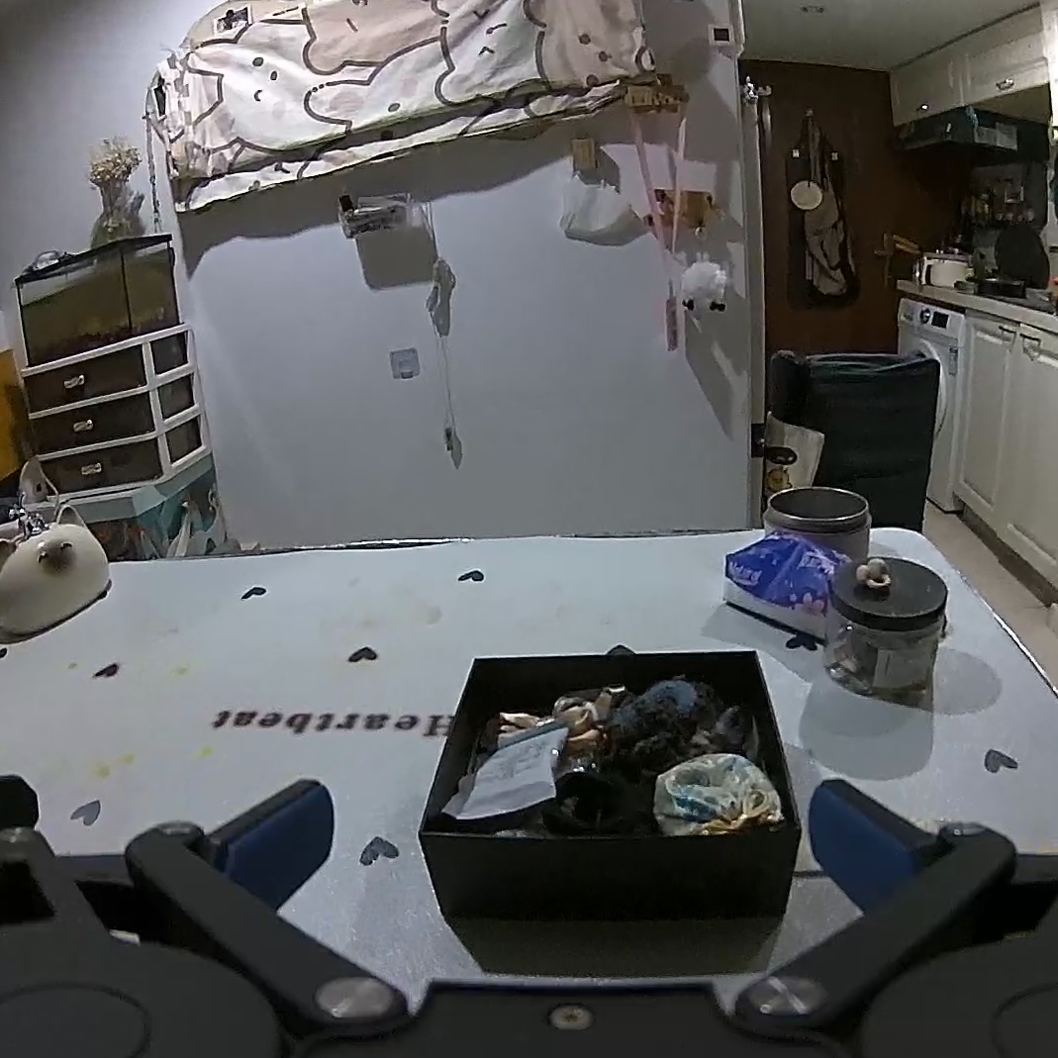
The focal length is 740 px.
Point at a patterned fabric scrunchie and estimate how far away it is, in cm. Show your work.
Pixel: (714, 789)
Endpoints: (653, 803), (773, 785)
Size in the image = sqrt((773 - 653)**2 + (803 - 785)**2) = 121 px
Real size ~ 6.6 cm
Distance from the camera = focal length * real size / size in the image = 740 * 6.6 / 121 = 40.4 cm
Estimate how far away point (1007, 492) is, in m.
2.233
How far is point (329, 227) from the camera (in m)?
1.237
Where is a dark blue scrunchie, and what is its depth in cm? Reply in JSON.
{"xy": [665, 703], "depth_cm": 46.5}
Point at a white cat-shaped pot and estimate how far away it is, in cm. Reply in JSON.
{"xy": [47, 574], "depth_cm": 73.4}
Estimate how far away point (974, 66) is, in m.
1.871
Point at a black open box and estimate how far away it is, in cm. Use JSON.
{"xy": [612, 872], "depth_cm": 36.1}
